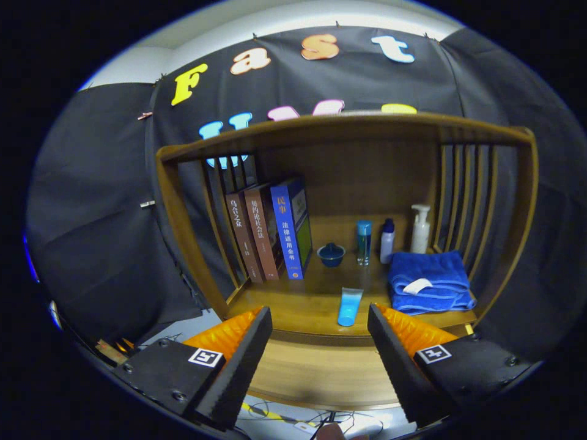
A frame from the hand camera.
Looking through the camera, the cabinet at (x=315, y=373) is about 0.29 m away.
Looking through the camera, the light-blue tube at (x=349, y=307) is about 0.33 m away.
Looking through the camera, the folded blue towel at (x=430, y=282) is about 0.29 m away.
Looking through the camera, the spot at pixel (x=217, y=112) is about 0.83 m away.
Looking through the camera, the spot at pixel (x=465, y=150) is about 0.27 m away.
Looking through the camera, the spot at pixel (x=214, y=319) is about 1.18 m away.
